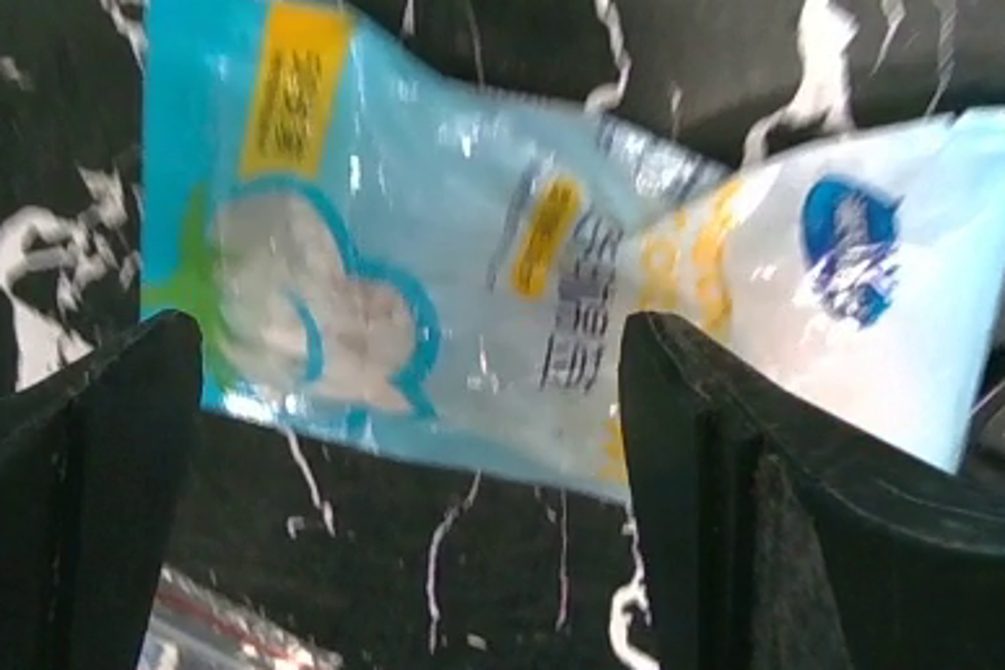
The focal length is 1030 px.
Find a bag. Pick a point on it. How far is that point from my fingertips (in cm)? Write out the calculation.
Where the fingertips would meet: pixel (408, 330), depth ~ 14.9 cm
Bag: pixel (414, 258), depth ~ 17.0 cm
Ahead = object depth - fingertip depth = 17.0 - 14.9 = 2.1 cm
Right of the fingertips ~ 0.0 cm
Down from the fingertips ~ -1.0 cm
Distance = sqrt(ahead**2 + right**2 + down**2) = sqrt(2.1**2 + 0.0**2 + (-1.0)**2) = 2.3 cm
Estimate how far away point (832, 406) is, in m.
0.17
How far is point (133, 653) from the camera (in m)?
0.12
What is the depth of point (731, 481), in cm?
9.3
